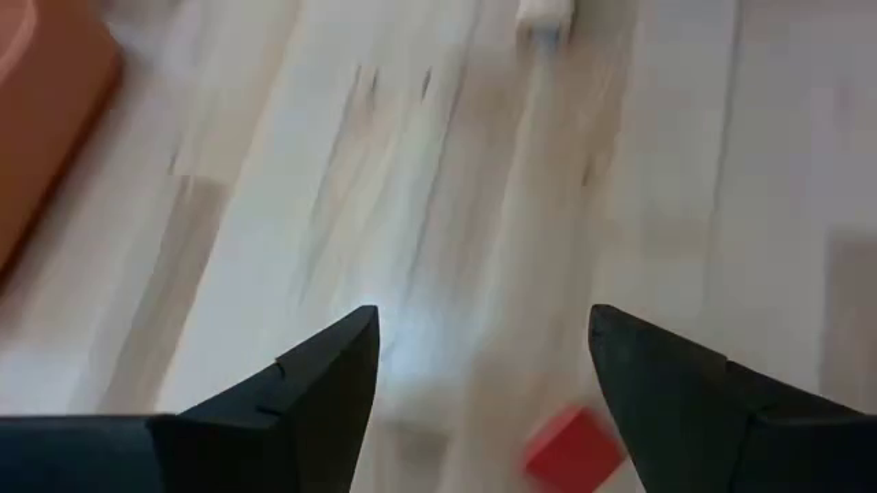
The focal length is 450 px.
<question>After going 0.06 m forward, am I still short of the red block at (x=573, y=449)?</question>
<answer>No.</answer>
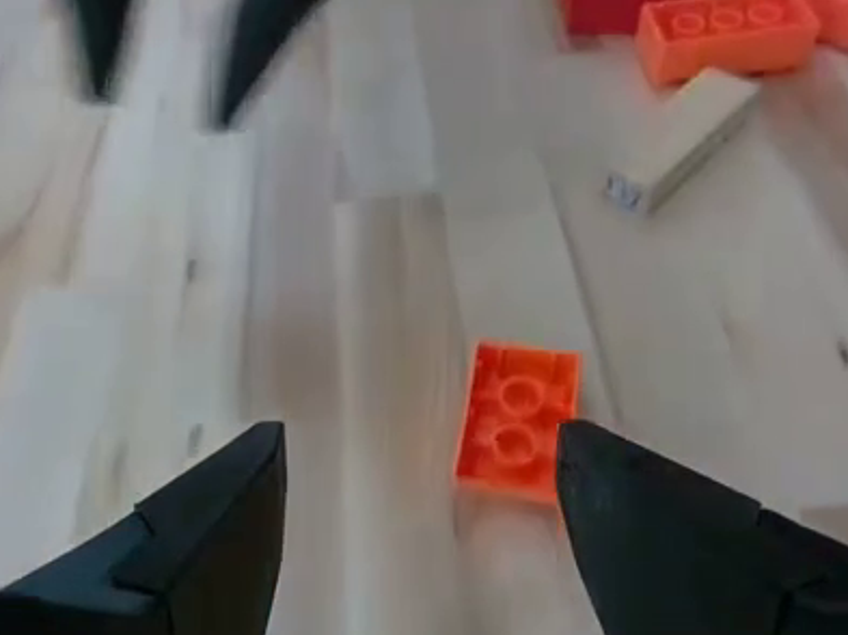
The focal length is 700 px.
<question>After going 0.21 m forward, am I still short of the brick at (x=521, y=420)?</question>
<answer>No.</answer>
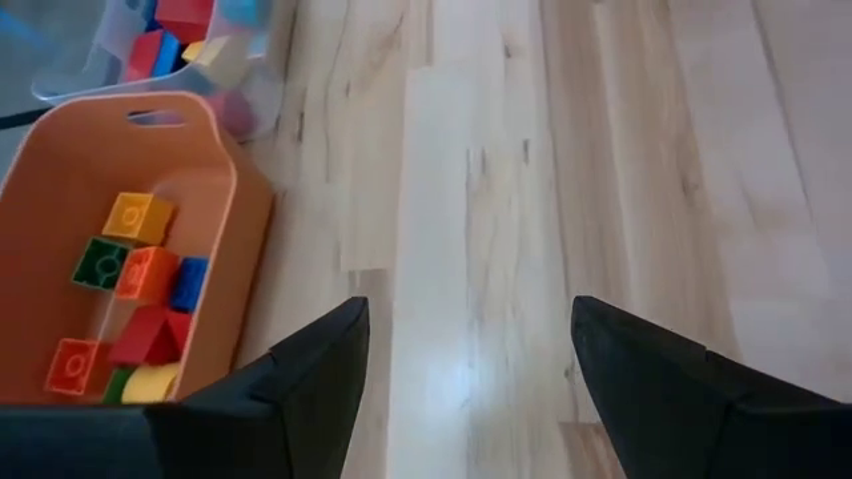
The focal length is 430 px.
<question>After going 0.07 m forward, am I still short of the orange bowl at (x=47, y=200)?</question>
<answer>Yes.</answer>
